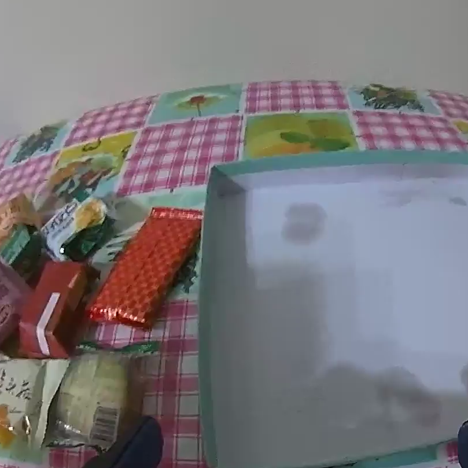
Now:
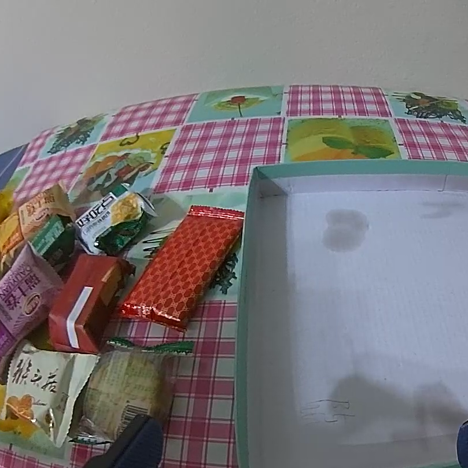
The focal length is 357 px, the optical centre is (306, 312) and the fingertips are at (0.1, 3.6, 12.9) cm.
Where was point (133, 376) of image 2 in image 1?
[102, 378]
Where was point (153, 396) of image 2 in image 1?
[123, 396]
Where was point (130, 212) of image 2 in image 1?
[93, 217]
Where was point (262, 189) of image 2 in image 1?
[221, 187]
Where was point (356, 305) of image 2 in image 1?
[317, 295]
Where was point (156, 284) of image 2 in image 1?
[121, 286]
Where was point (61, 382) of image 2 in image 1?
[35, 389]
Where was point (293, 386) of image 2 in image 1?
[257, 378]
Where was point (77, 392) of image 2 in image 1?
[50, 397]
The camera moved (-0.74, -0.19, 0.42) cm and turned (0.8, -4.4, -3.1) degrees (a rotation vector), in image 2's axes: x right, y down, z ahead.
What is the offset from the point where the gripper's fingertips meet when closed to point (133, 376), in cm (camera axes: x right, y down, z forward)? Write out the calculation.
Same point in image 1: (102, 378)
Lens distortion: too large to triangulate
Depth by eye ≈ 18.4 cm
Right of the camera ≈ -9.8 cm
Down from the camera ≈ 3.6 cm
Offset = (right, down, depth) − fingertips = (-9.8, 3.6, 18.4) − (0.1, 3.6, 12.9) = (-9.9, 0.0, 5.5) cm
Is that point where the fingertips would close? no
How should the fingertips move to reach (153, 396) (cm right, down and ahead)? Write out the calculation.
Same point in image 1: (123, 396)
Lens distortion: too large to triangulate
Depth by eye ≈ 17.9 cm
Right of the camera ≈ -8.4 cm
Down from the camera ≈ 4.6 cm
Offset = (right, down, depth) − fingertips = (-8.4, 4.6, 17.9) − (0.1, 3.6, 12.9) = (-8.5, 1.0, 5.0) cm
Is that point where the fingertips would close? no
